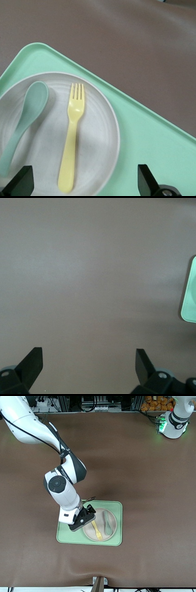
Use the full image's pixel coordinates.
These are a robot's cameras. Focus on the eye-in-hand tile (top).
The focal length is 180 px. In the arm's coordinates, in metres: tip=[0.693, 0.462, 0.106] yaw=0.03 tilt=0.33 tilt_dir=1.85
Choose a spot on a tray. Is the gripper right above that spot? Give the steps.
Tray: pixel (156, 150)
Where the gripper would land: (95, 159)
Gap right in the image ≈ 0.089 m
Gap up in the image ≈ 0.010 m
Image right, in the arm's axes = (cos(yaw), sin(yaw)) = (cos(0.03), sin(0.03)) = (1.000, 0.030)
Image up, in the arm's axes = (-sin(yaw), cos(yaw)) = (-0.030, 1.000)
Move = gap right * image right + gap up * image up = 0.089 * (1.000, 0.030) + 0.010 * (-0.030, 1.000) = (0.089, 0.013) m
New position = tip + move = (0.693, 0.462) + (0.089, 0.013) = (0.782, 0.475) m
Length of the move = sqrt(0.089^2 + 0.013^2) = 0.090 m
Lined up (within 0.02 m)? 0.090 >= 0.02, so no
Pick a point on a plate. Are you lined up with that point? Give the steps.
Plate: pixel (96, 127)
Where the gripper would land: (95, 159)
Gap right in the image ≈ 0.003 m
Gap up in the image ≈ 0.046 m
Image right, in the arm's axes = (cos(yaw), sin(yaw)) = (cos(0.03), sin(0.03)) = (1.000, 0.030)
Image up, in the arm's axes = (-sin(yaw), cos(yaw)) = (-0.030, 1.000)
Move = gap right * image right + gap up * image up = 0.003 * (1.000, 0.030) + 0.046 * (-0.030, 1.000) = (0.002, 0.046) m
New position = tip + move = (0.693, 0.462) + (0.002, 0.046) = (0.695, 0.508) m
Length of the move = sqrt(0.002^2 + 0.046^2) = 0.046 m
Lined up (within 0.02 m)? 0.046 >= 0.02, so no
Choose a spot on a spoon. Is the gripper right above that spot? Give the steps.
Spoon: pixel (23, 127)
Where the gripper would land: (95, 159)
Gap right in the image ≈ -0.100 m
Gap up in the image ≈ 0.046 m
Image right, in the arm's axes = (cos(yaw), sin(yaw)) = (cos(0.03), sin(0.03)) = (1.000, 0.030)
Image up, in the arm's axes = (-sin(yaw), cos(yaw)) = (-0.030, 1.000)
Move = gap right * image right + gap up * image up = -0.100 * (1.000, 0.030) + 0.046 * (-0.030, 1.000) = (-0.101, 0.043) m
New position = tip + move = (0.693, 0.462) + (-0.101, 0.043) = (0.592, 0.505) m
Length of the move = sqrt((-0.101)^2 + 0.043^2) = 0.110 m
Lined up (within 0.02 m)? 0.110 >= 0.02, so no
